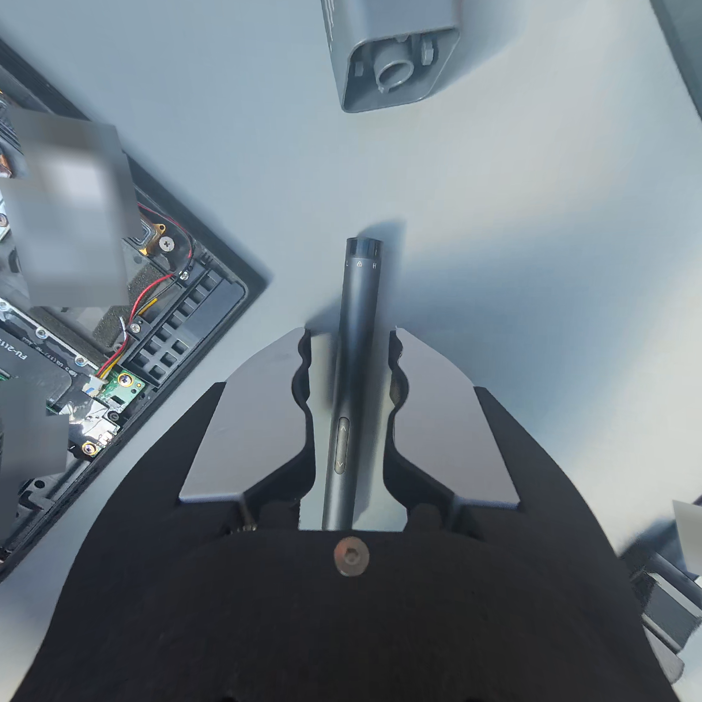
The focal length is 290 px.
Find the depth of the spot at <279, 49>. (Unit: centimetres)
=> 12.0
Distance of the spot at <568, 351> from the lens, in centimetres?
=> 16.2
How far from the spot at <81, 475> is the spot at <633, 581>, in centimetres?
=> 30.9
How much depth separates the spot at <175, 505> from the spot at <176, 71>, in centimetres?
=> 5.8
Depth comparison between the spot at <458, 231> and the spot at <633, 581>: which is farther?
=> spot at <633, 581>
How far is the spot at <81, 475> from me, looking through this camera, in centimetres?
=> 13.7
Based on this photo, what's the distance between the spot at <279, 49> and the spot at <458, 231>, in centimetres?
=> 10.7
